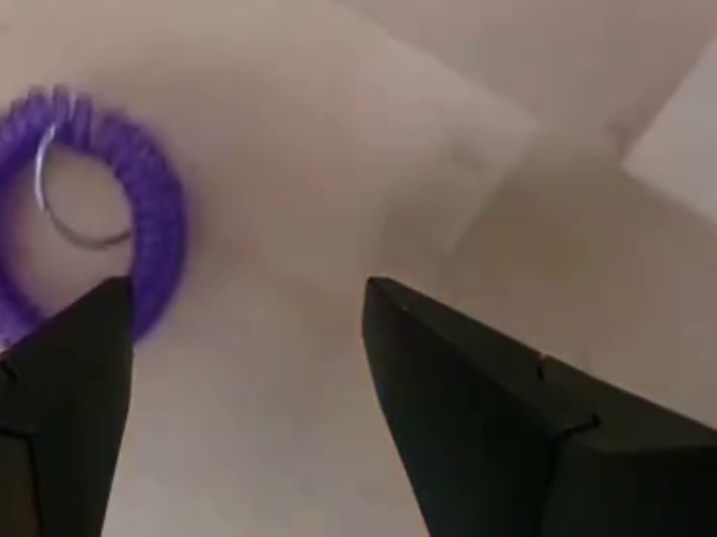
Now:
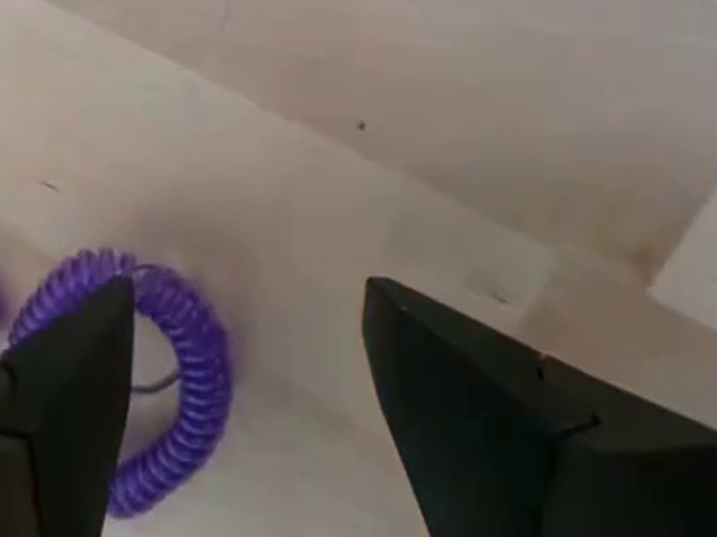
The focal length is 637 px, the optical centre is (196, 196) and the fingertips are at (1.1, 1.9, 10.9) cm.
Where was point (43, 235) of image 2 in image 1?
out of view
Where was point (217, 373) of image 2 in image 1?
[171, 230]
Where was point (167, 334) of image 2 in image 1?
[122, 187]
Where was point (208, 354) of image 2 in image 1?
[163, 207]
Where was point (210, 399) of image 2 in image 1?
[162, 259]
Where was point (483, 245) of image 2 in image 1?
[462, 111]
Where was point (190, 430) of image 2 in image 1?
[140, 290]
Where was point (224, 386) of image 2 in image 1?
[178, 247]
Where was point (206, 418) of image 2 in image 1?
[156, 280]
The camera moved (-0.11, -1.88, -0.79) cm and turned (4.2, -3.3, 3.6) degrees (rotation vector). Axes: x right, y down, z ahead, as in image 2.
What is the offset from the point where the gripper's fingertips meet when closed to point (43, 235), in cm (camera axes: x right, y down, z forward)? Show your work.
Match in image 1: out of view, so can't triangulate
Depth by eye ~ 13.2 cm
Right of the camera = (x - centre x) * depth / focal length = (43 - 196) * 13.2 / 637 = -3.2 cm
Down from the camera = (y - centre y) * depth / focal length = (235 - 196) * 13.2 / 637 = 0.8 cm
From the fingertips = (right, down, depth) - fingertips = (-3.2, 0.8, 13.2) - (1.1, 1.9, 10.9) = (-4.3, -1.1, 2.3) cm
Between the fingers? no
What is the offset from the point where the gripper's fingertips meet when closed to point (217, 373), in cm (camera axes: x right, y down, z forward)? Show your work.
Match in image 1: (171, 230)
Lens distortion: small
With the camera's turn undone = (171, 230) rotated by (-4.2, 3.3, -3.6) degrees = (211, 277)
Parallax in y = 277 - 373 = -96 px
Pixels from centre = 277 - 196 = 81 px
Depth = (focal length * move down - pixels from centre * move ahead) / parallax = (637 * (-1.88) - 81 * (-0.79)) / (-96) = (-1197.56 - (-63.99)) / (-96) = -1133.57 / (-96) = 11.8 cm
Right of the camera = (x - centre x) * depth / focal length = (217 - 196) * 11.8 / 637 = 0.4 cm
Down from the camera = (y - centre y) * depth / focal length = (373 - 196) * 11.8 / 637 = 3.3 cm
From the fingertips = (right, down, depth) - fingertips = (0.4, 3.3, 11.8) - (1.1, 1.9, 10.9) = (-0.7, 1.4, 0.9) cm
Between the fingers? maybe
